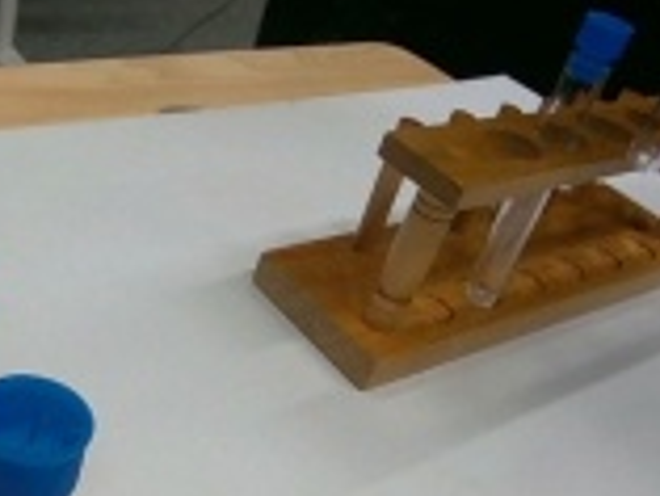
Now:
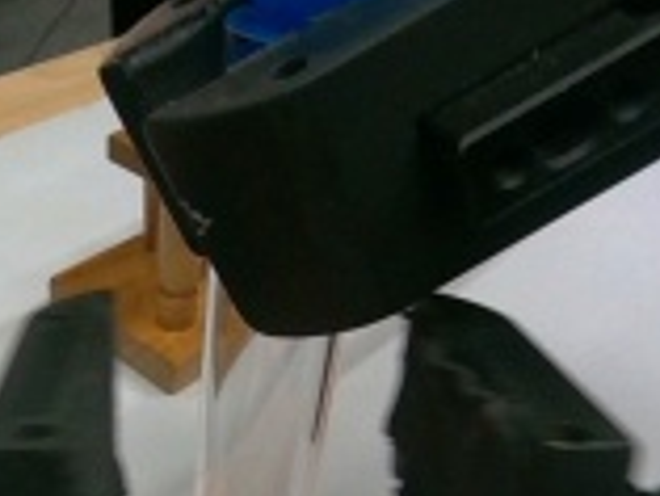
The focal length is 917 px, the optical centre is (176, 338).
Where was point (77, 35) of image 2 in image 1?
[225, 34]
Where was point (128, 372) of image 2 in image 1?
[321, 358]
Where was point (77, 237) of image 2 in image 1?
[280, 222]
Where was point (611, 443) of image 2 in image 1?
moved
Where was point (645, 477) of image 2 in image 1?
out of view
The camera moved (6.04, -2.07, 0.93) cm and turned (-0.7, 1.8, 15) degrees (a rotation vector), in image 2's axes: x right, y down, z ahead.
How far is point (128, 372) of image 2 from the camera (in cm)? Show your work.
Match in image 1: (321, 358)
Lens distortion: small
With the camera's turn undone = (321, 358) rotated by (0.7, -1.8, -15) degrees = (291, 313)
Shift in x = 291 - 128 = 163 px
Pixels from centre = 291 - 176 = 115 px
Depth = (focal length · move right - pixels from centre · move ahead) / shift = (917 · 6.04 - 115 · 0.93) / 163 = (5538.68 - 106.95) / 163 = 5431.73 / 163 = 33.3 cm
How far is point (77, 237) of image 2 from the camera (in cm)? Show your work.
Match in image 1: (280, 222)
Lens distortion: small
With the camera's turn undone = (280, 222) rotated by (0.7, -1.8, -15) degrees = (216, 192)
Shift in x = 216 - 77 = 139 px
Pixels from centre = 216 - 176 = 40 px
Depth = (focal length · move right - pixels from centre · move ahead) / shift = (917 · 6.04 - 40 · 0.93) / 139 = (5538.68 - 37.2) / 139 = 5501.48 / 139 = 39.6 cm
